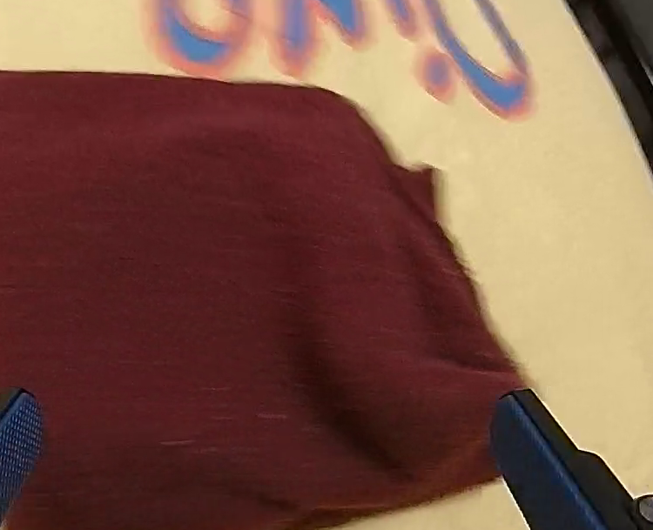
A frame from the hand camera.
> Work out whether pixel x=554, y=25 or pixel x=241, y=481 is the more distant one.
pixel x=554, y=25
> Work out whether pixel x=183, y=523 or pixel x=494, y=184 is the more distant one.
pixel x=494, y=184
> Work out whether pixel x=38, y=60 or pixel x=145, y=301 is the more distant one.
pixel x=38, y=60
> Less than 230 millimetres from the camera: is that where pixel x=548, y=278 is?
no
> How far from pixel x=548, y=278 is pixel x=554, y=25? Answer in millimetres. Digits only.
350
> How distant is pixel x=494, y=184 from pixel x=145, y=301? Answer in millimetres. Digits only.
290
